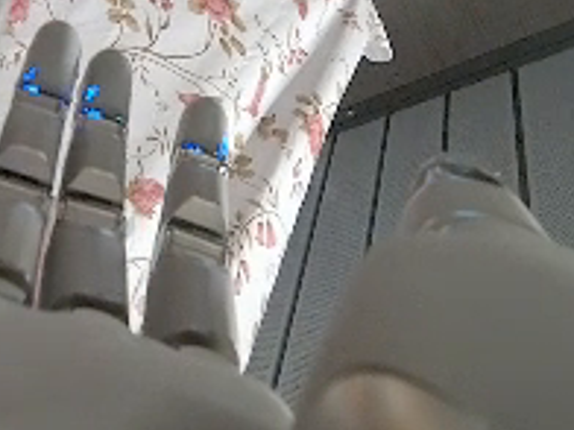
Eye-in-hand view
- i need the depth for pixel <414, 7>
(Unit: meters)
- Around 2.14 m
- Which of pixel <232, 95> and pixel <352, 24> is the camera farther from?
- Pixel <352, 24>
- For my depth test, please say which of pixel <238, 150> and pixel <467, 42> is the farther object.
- Pixel <467, 42>
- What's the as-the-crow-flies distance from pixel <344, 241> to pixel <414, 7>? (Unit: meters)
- Around 0.72 m
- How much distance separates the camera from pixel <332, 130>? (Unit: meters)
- Around 2.47 m
